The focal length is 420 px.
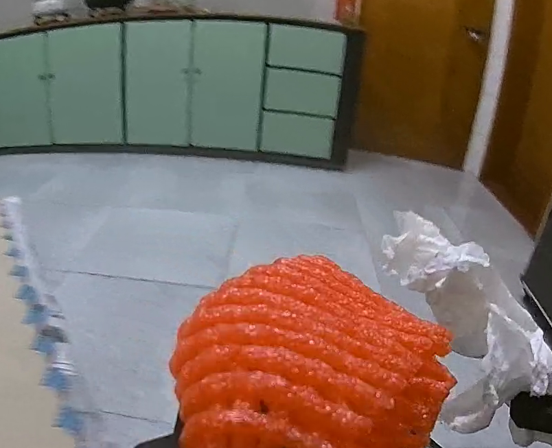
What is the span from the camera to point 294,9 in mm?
2377

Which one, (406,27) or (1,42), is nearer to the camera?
(1,42)

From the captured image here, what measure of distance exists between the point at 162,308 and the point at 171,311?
0.027 metres

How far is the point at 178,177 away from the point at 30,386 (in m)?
1.827

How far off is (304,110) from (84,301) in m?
1.498

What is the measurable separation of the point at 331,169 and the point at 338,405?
2.254 meters

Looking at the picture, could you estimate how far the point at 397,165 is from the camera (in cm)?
262.2

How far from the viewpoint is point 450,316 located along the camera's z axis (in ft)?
0.556

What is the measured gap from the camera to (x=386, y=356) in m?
0.113

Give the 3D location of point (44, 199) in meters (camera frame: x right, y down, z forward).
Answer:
(-1.023, -0.145, 1.692)

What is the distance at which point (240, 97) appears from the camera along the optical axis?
6.975 feet

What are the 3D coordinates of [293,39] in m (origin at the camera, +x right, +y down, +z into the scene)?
(0.105, -0.934, 1.984)

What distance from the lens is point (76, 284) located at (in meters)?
1.156

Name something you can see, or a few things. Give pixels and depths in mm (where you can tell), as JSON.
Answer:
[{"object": "white bag", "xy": [466, 323], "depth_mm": 166}, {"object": "orange foam net", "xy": [309, 376]}]

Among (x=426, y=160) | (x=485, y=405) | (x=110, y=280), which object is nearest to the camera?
(x=485, y=405)

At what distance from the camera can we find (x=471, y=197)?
7.627 ft

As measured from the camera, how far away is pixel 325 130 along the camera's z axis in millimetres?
2190

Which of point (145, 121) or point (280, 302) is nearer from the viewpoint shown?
point (280, 302)
